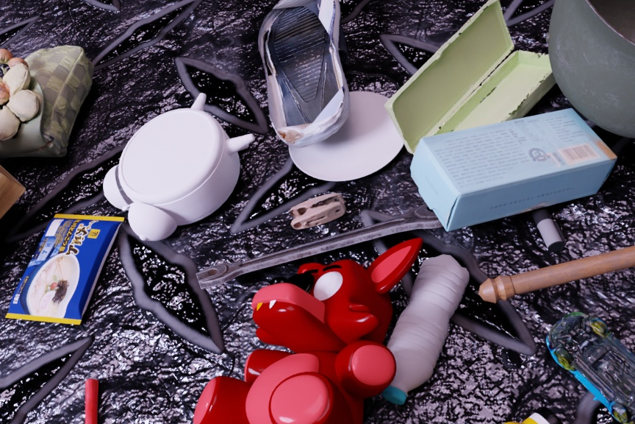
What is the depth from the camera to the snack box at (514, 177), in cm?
62.4
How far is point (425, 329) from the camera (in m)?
0.559
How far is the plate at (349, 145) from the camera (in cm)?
75.5
